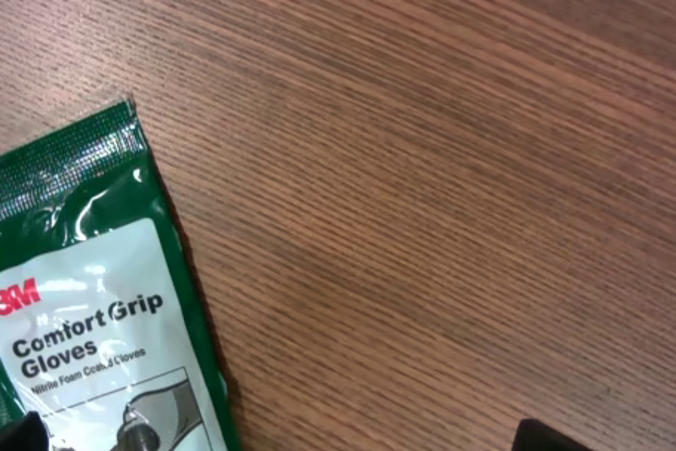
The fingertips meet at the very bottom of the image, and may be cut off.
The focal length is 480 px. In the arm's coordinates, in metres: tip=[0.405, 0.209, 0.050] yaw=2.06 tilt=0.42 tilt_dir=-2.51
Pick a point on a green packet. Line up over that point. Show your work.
Green packet: at (5, 301)
Spot straight below the gripper: (290, 372)
Offset right in the image ≈ -0.089 m
Offset up in the image ≈ 0.022 m
Image right, in the arm's axes = (cos(yaw), sin(yaw)) = (cos(2.06), sin(2.06)) = (-0.470, 0.883)
Image up, in the arm's axes = (-sin(yaw), cos(yaw)) = (-0.883, -0.470)
Move = offset right × image right + offset up × image up = -0.089 × (-0.470, 0.883) + 0.022 × (-0.883, -0.470) = (0.022, -0.089) m
Goal = tip + move = (0.405, 0.209) + (0.022, -0.089) = (0.427, 0.120) m
Distance to move = √(0.022² + (-0.089)²) = 0.092 m
Lined up to begin with (within 0.02 m)? 0.092 ≥ 0.02, so no
